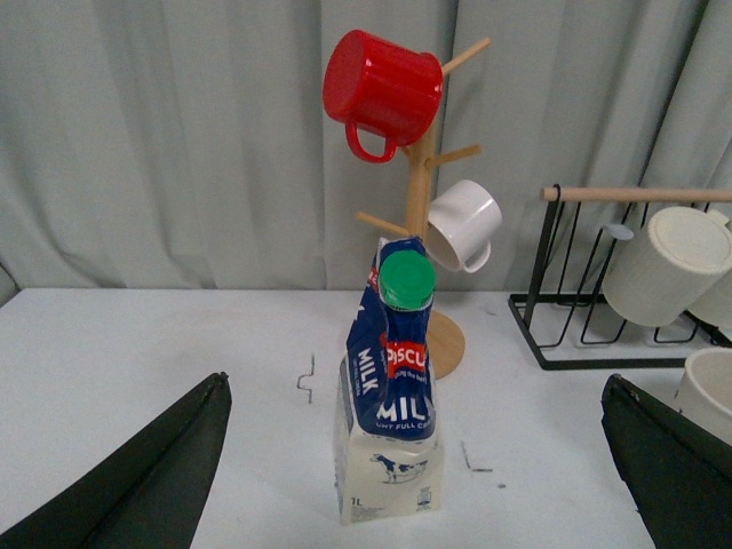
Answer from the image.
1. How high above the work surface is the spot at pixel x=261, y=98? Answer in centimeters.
25.1 cm
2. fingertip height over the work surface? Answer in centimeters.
25.8 cm
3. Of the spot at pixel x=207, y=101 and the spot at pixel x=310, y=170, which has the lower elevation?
The spot at pixel x=310, y=170
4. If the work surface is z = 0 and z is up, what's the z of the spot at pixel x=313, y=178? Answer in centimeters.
16.7 cm
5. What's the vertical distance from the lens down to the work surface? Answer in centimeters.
32.8 cm
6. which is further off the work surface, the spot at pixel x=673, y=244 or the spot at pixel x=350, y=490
The spot at pixel x=673, y=244
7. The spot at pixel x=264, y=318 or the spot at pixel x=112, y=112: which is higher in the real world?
The spot at pixel x=112, y=112
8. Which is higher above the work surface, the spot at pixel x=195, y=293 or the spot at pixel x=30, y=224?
The spot at pixel x=30, y=224
